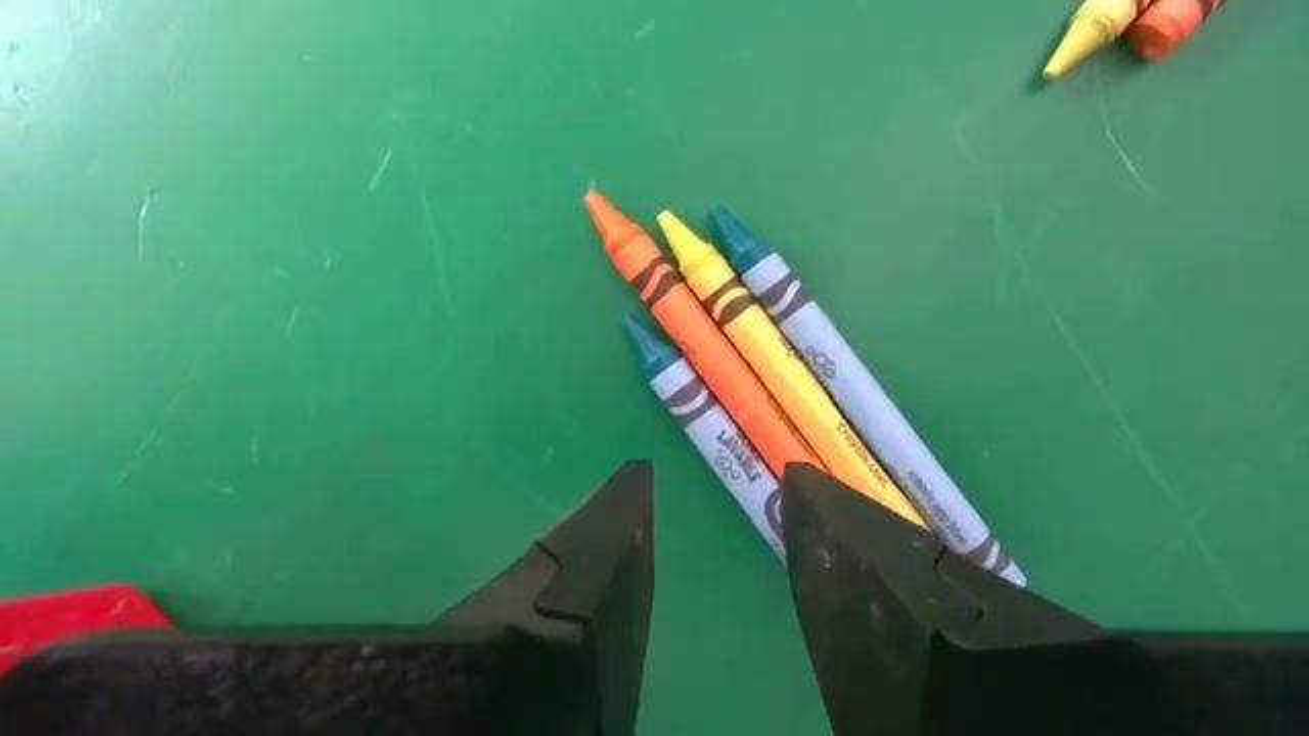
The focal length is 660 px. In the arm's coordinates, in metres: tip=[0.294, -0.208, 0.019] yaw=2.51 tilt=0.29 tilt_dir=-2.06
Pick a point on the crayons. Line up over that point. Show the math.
Crayons: pixel (788, 389)
Going straight down, the gripper lands at: (718, 469)
Error right in the picture ≈ 0.012 m
Error up in the picture ≈ 0.015 m
Picture right, in the arm's axes = (cos(yaw), sin(yaw)) = (cos(2.51), sin(2.51)) = (-0.807, 0.590)
Picture up, in the arm's axes = (-sin(yaw), cos(yaw)) = (-0.590, -0.807)
Move = error right · picture right + error up · picture up = 0.012 · (-0.807, 0.590) + 0.015 · (-0.590, -0.807) = (-0.019, -0.005) m
New position = tip + move = (0.294, -0.208) + (-0.019, -0.005) = (0.275, -0.213) m
Distance to move = √((-0.019)² + (-0.005)²) = 0.01965 m
Lined up already (within 0.02 m)? 0.01965 < 0.02, so yes
